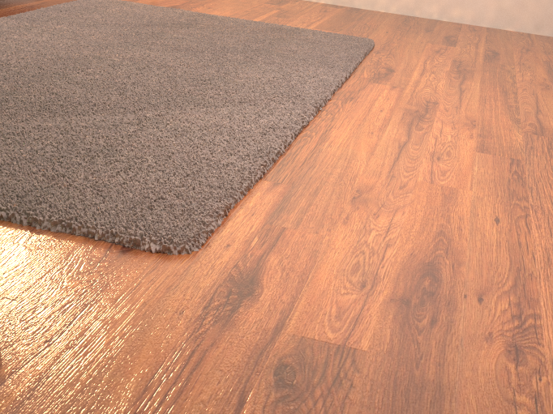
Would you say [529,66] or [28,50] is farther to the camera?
[529,66]

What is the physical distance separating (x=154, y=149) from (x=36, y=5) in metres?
1.81

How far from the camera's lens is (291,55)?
259cm

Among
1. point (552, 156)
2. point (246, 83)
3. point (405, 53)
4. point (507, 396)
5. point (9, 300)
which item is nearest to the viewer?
point (507, 396)

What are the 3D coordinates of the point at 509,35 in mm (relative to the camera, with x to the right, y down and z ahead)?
(1164, -856, 3585)

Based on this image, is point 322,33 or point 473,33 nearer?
point 322,33

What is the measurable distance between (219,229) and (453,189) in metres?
0.58

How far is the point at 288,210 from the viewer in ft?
4.61

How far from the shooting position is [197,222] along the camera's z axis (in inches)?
50.1

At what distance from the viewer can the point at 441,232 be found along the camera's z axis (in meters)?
1.37

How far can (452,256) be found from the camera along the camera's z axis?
128cm

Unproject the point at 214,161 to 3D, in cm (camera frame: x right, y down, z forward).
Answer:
(-13, -10, 156)

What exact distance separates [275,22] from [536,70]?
3.78 feet

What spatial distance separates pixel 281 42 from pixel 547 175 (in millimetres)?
1339

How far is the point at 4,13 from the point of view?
2859mm

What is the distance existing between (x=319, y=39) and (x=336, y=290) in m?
1.95

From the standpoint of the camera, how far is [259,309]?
1.06 meters

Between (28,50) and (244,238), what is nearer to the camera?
(244,238)

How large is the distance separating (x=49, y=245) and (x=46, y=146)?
42 cm

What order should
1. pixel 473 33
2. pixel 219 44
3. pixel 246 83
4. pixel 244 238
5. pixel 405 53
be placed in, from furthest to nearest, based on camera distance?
1. pixel 473 33
2. pixel 405 53
3. pixel 219 44
4. pixel 246 83
5. pixel 244 238

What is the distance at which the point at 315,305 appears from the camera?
109 centimetres

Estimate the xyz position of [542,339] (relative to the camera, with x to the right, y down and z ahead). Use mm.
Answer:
(402, 199, 1057)

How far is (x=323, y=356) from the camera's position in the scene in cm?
97
